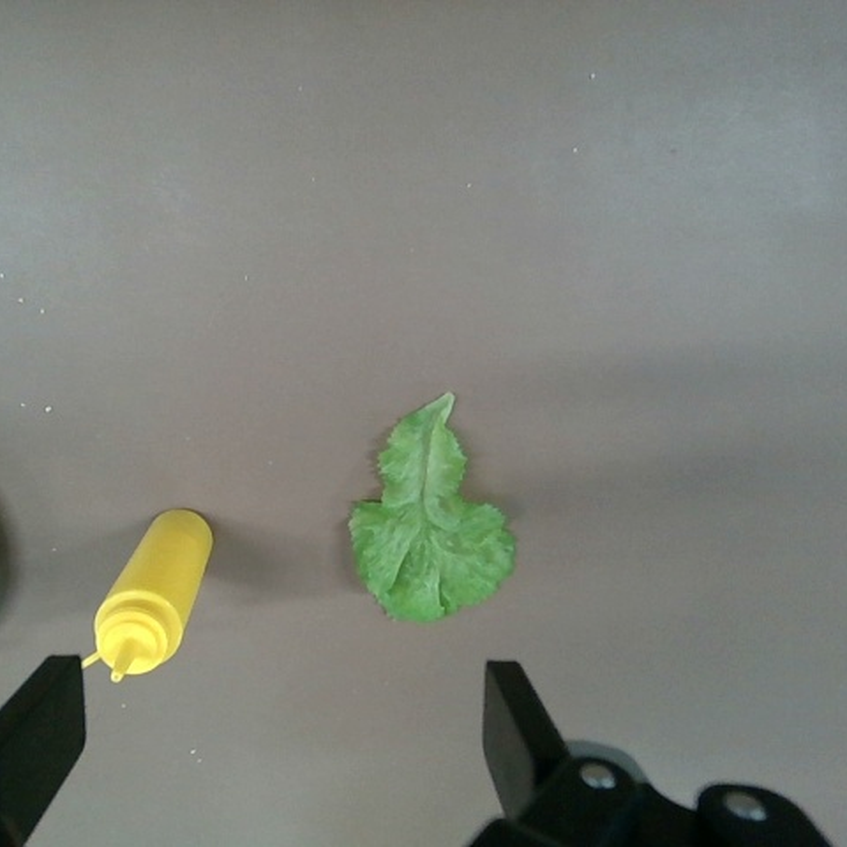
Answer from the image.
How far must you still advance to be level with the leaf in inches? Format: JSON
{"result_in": 12.8}

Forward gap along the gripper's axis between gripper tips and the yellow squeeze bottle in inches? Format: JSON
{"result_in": 7.7}

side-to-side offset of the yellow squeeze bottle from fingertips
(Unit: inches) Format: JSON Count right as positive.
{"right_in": -3.5}

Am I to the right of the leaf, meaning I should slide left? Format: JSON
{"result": false}

